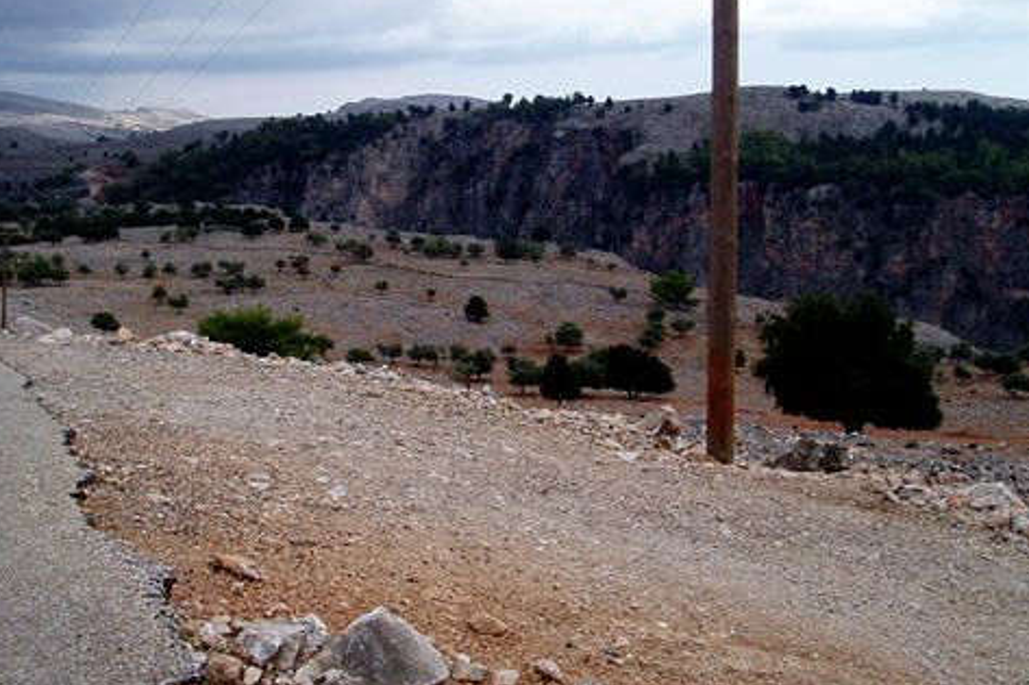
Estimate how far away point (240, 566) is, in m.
6.441
